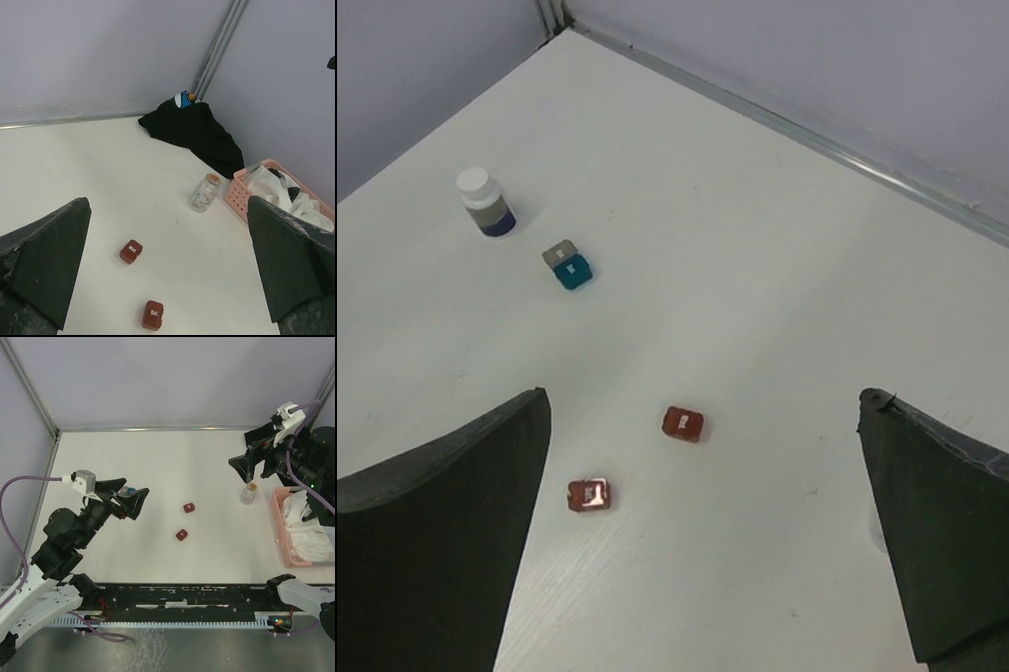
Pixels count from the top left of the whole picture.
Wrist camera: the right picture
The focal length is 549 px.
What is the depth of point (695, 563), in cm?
52.0
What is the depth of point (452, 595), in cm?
9.2
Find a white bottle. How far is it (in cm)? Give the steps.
Position in the image: (484, 205)
Edge pixels: (469, 169), (499, 231)
Size in pixels = √((499 − 469)² + (231 − 169)²) = 69 px
Physical size ≈ 8.3 cm
Distance = focal length × physical size / size in pixels = 549 × 8.3 / 69 = 66.0 cm
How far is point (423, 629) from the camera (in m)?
0.08
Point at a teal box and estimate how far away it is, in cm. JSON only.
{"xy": [568, 267], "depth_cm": 65.2}
